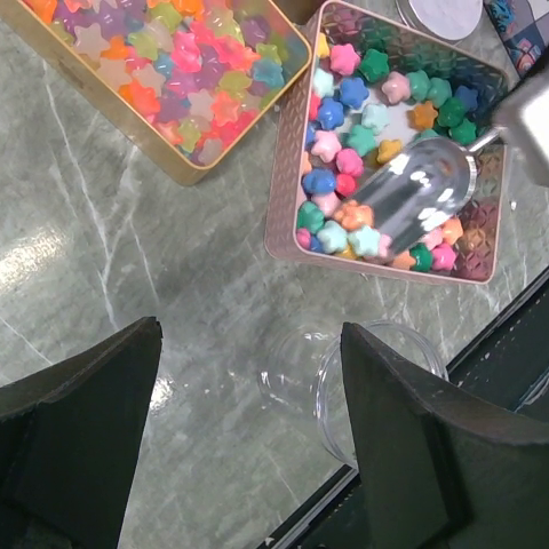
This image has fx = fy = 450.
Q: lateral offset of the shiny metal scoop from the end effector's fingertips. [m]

right: 0.113

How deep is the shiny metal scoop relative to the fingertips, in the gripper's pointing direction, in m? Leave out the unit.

0.168

